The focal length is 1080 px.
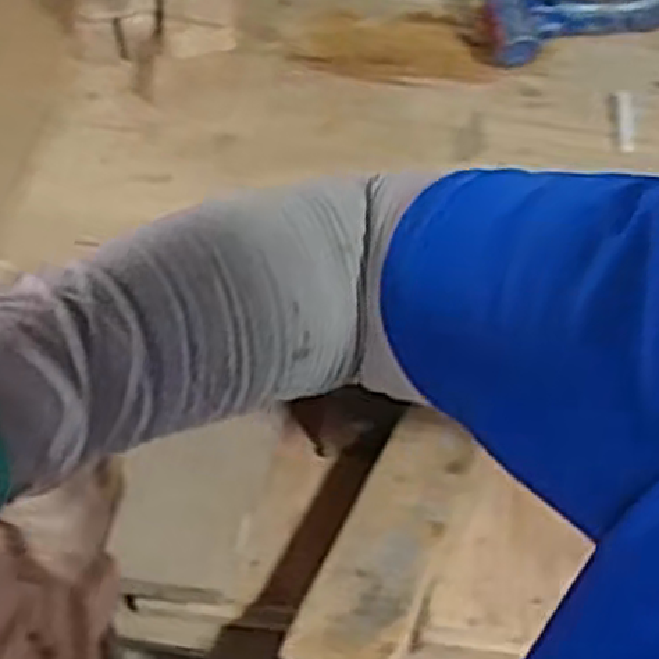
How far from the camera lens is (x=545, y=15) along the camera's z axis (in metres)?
1.080

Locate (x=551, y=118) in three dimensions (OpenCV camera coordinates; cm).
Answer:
(21.4, -20.4, 103.9)

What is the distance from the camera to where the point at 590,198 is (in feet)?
1.057

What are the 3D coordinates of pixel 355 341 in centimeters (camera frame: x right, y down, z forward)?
(0.9, 0.4, 37.1)

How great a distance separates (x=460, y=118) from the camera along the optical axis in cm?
102.2

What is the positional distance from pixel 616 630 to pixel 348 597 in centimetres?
91.2

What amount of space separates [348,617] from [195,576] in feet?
0.673

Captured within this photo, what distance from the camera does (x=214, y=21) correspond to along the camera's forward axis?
0.985 metres

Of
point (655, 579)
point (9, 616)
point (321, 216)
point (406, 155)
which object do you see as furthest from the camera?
point (406, 155)

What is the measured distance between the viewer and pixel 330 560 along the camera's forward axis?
1230mm

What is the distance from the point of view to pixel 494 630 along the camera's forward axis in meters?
1.296

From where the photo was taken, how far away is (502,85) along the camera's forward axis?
1071mm

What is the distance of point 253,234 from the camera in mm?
344

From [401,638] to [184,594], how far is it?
26.5cm

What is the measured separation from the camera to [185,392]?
0.319 meters

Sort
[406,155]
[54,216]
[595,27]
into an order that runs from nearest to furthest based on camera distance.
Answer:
[54,216], [406,155], [595,27]

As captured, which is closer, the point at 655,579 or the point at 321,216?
the point at 655,579

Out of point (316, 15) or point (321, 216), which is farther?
point (316, 15)

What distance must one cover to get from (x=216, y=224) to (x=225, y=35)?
70.2 cm

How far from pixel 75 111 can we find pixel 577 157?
0.469 m

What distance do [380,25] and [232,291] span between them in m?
0.849

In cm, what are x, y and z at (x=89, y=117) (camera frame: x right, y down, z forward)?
(-21.8, -19.3, 97.7)
